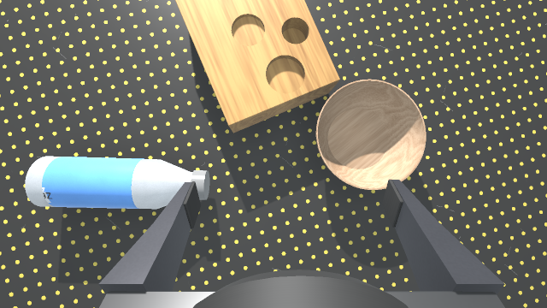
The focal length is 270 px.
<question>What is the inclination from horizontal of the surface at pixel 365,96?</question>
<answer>58 degrees</answer>
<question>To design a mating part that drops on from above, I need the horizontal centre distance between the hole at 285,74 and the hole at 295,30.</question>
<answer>4.6 centimeters</answer>
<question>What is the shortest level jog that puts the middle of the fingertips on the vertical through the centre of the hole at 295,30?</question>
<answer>15.3 centimeters</answer>
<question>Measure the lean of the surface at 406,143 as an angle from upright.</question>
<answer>30 degrees</answer>
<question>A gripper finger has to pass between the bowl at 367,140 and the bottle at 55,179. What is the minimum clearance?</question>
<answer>11.5 centimeters</answer>
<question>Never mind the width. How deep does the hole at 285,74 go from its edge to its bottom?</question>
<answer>0.8 centimeters</answer>
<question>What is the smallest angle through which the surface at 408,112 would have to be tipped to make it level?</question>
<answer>71 degrees</answer>
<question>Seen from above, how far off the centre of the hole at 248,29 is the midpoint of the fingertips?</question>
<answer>15.4 centimeters</answer>
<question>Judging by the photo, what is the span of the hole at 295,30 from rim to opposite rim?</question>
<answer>2.8 centimeters</answer>
